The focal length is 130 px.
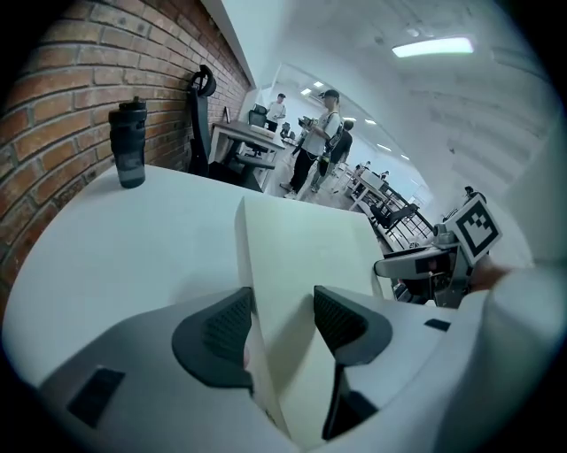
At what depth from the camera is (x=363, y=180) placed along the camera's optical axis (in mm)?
2787

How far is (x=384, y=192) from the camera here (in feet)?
10.073

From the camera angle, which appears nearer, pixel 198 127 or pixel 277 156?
pixel 198 127

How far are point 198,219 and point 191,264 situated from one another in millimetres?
106

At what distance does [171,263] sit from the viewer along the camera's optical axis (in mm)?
183

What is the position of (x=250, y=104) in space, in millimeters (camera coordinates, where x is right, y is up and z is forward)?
(-585, 2182, 1939)

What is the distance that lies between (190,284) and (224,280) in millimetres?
55

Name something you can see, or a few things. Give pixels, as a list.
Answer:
- board [302, 238]
- black bottle [128, 142]

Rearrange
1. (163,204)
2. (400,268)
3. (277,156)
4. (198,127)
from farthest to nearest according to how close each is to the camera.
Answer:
(277,156)
(198,127)
(163,204)
(400,268)

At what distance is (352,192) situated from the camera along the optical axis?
384.3cm

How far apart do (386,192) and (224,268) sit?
13.774 ft

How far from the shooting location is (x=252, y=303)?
10.4 centimetres

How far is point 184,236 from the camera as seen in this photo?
0.741ft

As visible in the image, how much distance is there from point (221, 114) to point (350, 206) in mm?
3447

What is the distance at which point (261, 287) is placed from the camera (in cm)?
10.9

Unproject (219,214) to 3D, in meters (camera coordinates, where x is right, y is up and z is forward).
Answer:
(-0.150, 0.022, 0.302)

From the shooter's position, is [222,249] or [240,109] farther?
[240,109]

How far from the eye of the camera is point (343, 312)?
7.3 cm
